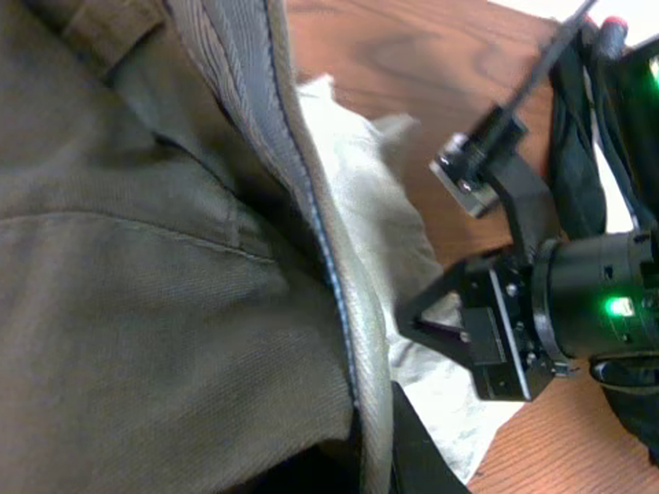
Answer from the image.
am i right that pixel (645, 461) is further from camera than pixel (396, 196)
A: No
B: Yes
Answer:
B
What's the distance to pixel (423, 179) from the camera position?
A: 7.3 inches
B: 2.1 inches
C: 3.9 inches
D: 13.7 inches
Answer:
D
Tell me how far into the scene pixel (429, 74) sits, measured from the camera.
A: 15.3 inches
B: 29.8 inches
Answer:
A
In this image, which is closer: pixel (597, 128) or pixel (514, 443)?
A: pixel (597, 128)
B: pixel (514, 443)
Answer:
B
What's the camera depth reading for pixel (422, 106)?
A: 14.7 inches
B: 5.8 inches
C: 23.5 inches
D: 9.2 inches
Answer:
A
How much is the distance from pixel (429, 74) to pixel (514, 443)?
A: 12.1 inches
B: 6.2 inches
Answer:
A
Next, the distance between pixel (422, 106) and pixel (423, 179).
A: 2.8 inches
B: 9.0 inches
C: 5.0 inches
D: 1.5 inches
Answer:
A
